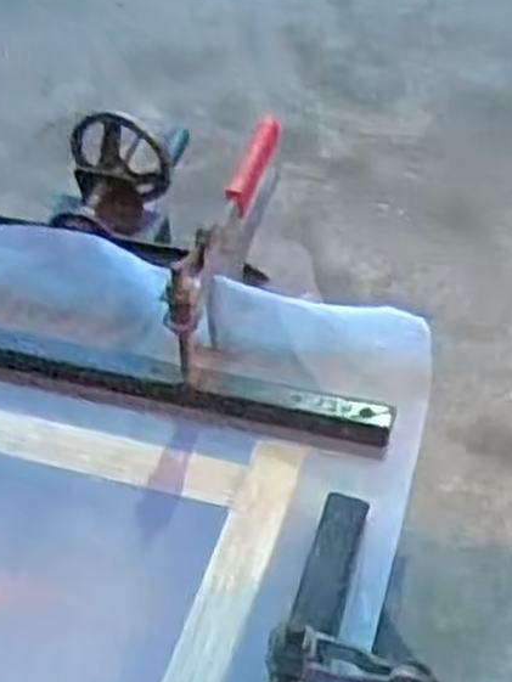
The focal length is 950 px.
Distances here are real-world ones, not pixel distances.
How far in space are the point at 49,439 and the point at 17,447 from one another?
23mm

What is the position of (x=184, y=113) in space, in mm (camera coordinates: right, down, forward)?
(-77, -243, 1081)

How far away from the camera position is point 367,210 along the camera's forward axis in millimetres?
980

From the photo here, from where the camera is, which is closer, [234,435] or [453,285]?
[234,435]

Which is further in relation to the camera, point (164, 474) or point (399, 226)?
point (399, 226)

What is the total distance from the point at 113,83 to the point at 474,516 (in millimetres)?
641

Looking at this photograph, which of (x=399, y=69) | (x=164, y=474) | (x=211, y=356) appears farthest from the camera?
(x=399, y=69)

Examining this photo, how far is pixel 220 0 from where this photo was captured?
1275 mm

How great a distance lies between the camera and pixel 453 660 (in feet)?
2.112

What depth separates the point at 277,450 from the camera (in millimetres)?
674

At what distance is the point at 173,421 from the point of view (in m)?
0.694

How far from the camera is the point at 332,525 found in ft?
2.033

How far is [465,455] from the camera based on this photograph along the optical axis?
0.766 meters

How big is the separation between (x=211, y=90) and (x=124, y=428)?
51.9 centimetres

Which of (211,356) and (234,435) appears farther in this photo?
(211,356)

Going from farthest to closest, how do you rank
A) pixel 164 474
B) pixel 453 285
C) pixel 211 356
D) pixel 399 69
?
pixel 399 69, pixel 453 285, pixel 211 356, pixel 164 474

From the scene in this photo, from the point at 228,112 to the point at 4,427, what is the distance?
0.511m

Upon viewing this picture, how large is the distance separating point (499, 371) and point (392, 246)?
18.2cm

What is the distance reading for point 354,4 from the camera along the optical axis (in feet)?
4.013

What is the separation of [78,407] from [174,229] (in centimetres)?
25.1

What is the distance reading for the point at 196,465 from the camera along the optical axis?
670 millimetres

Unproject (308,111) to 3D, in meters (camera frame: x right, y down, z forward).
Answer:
(0.058, -0.246, 1.075)

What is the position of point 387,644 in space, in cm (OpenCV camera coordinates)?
(9.3, 21.5, 65.1)
